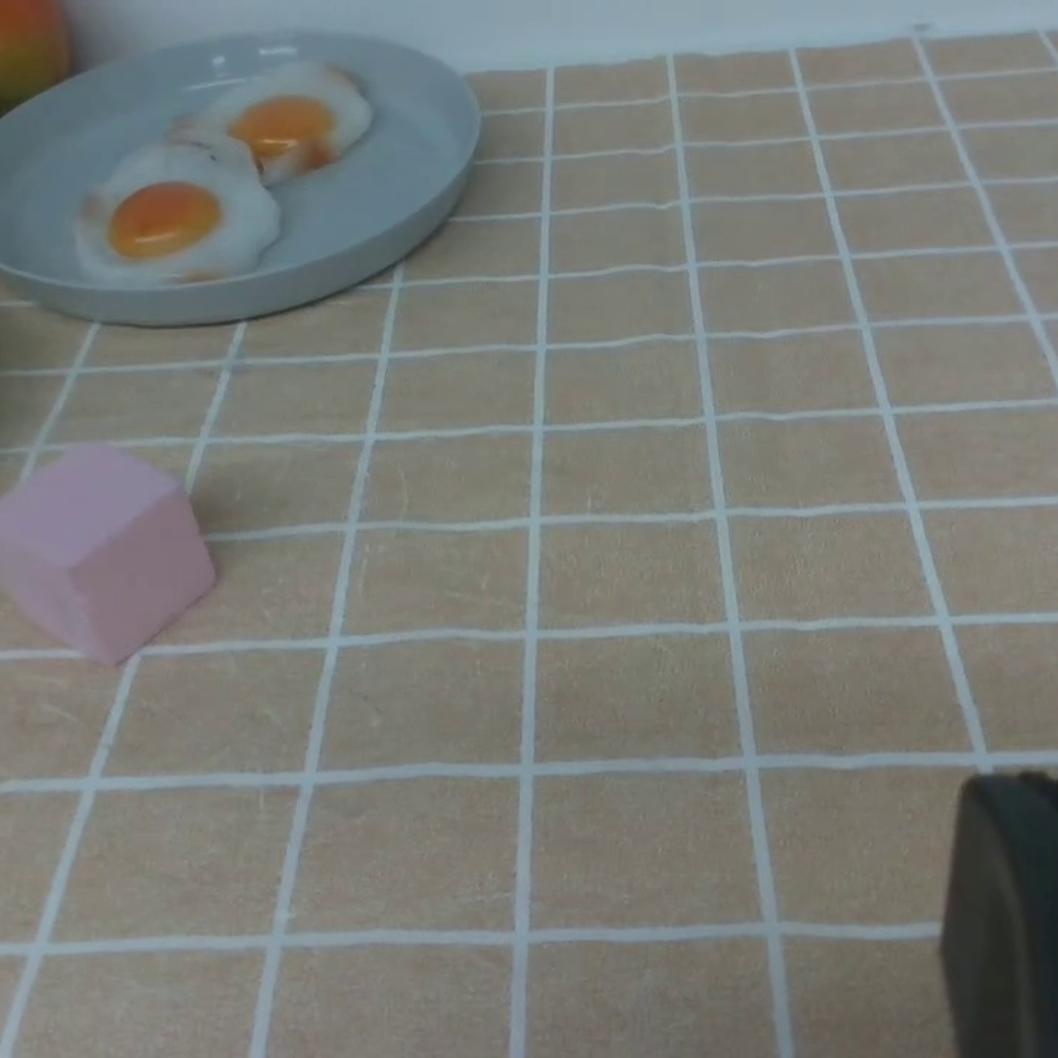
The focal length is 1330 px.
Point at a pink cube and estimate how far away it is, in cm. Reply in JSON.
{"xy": [94, 534], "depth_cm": 30.4}
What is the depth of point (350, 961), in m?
0.258
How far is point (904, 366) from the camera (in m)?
0.378
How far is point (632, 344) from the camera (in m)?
0.398
